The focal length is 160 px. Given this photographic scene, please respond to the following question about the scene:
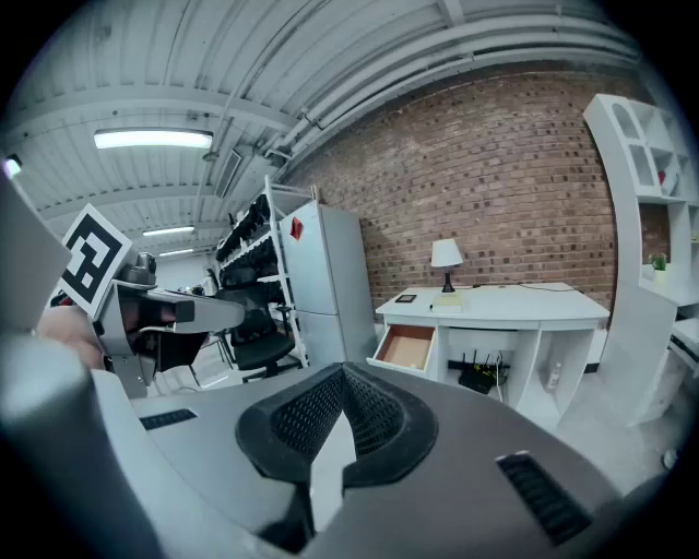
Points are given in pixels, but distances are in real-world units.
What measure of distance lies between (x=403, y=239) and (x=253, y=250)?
5.010 ft

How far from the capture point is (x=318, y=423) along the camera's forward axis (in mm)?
77

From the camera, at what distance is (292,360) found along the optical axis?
1.68 meters

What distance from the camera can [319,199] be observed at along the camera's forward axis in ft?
6.14

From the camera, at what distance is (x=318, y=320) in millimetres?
1354

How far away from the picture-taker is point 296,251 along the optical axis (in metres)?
1.34

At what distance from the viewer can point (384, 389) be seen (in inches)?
2.90

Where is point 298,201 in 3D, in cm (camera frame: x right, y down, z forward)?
(-54.8, -88.9, 170.8)

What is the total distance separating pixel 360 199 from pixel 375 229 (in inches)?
13.81

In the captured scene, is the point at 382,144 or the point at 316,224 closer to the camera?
the point at 316,224

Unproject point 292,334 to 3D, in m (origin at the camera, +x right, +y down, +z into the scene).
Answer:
(-0.564, 0.550, 1.590)

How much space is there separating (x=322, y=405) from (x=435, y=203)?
1.45 metres

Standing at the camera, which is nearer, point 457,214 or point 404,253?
point 457,214

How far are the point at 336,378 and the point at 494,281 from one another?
1412 millimetres

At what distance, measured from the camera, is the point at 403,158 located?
119.9 centimetres

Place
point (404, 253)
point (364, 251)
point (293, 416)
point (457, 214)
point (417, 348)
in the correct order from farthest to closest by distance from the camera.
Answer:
point (364, 251) → point (404, 253) → point (457, 214) → point (417, 348) → point (293, 416)

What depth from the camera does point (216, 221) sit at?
150.84 inches

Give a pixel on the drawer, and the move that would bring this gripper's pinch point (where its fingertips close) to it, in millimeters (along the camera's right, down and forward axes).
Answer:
[406, 347], offset (370, 360, 836)
